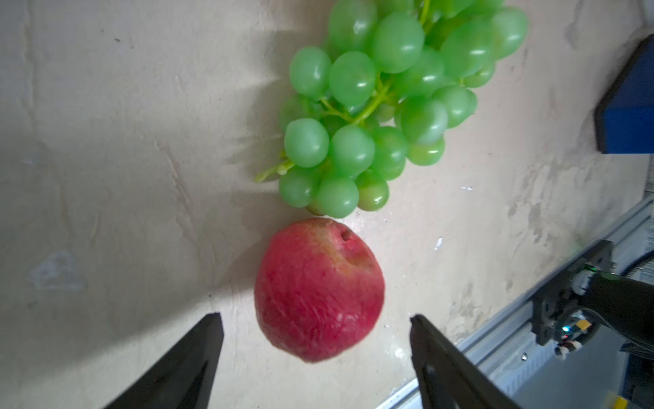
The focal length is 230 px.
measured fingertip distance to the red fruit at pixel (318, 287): 2.2 centimetres
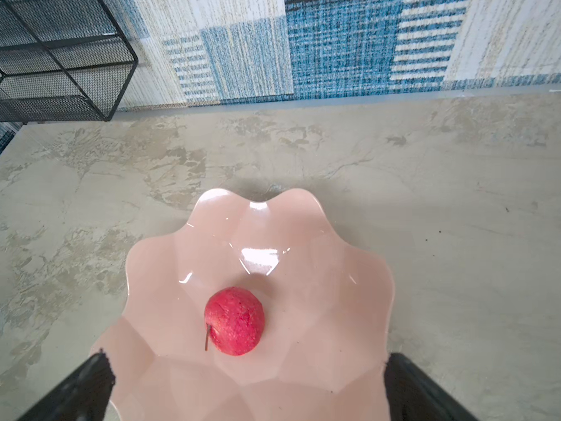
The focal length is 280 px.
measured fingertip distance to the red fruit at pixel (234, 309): 14.9 centimetres
